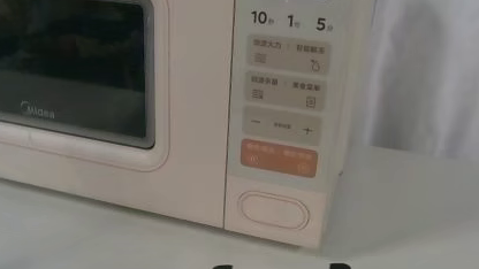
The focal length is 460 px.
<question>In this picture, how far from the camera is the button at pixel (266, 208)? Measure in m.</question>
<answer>Approximately 0.361m.</answer>
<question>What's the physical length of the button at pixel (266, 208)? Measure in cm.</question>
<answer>Approximately 5.5cm.</answer>
